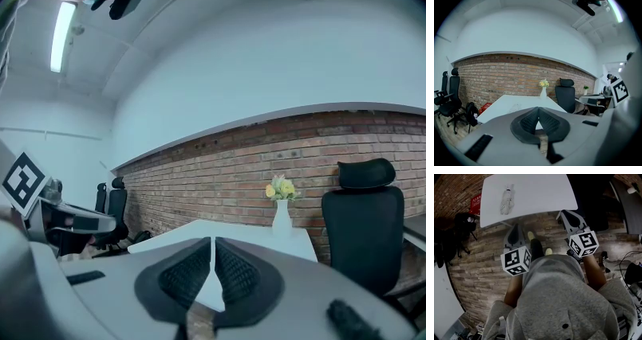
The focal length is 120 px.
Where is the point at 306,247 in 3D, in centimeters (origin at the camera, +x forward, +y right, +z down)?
(39.2, 41.8, 33.4)

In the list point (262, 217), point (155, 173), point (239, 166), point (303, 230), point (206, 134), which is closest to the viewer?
point (303, 230)

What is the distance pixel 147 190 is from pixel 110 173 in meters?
1.72

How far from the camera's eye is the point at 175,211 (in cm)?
116.7

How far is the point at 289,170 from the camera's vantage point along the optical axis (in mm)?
665

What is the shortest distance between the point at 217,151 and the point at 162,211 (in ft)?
3.11

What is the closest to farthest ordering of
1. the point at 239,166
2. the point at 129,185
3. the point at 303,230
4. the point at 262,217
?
the point at 303,230 < the point at 262,217 < the point at 239,166 < the point at 129,185

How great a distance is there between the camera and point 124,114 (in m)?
1.92

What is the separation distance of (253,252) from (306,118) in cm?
86.7

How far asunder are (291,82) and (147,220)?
2.06 meters

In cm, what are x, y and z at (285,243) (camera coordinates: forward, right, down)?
(47.0, 35.0, 34.7)

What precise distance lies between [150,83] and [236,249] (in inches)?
84.14

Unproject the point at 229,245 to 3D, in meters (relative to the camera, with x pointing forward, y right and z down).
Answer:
(0.087, 0.013, 0.060)

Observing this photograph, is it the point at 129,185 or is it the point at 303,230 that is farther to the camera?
the point at 129,185

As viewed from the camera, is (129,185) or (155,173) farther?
(129,185)

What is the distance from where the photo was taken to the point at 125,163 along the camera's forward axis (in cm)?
171.8

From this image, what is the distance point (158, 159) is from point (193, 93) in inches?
33.26

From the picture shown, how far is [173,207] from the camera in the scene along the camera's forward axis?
118.3 centimetres

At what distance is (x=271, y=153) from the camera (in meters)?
0.73

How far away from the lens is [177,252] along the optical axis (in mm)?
74

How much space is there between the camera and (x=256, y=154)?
783 mm

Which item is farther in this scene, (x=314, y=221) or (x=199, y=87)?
(x=199, y=87)

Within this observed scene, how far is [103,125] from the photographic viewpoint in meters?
2.29
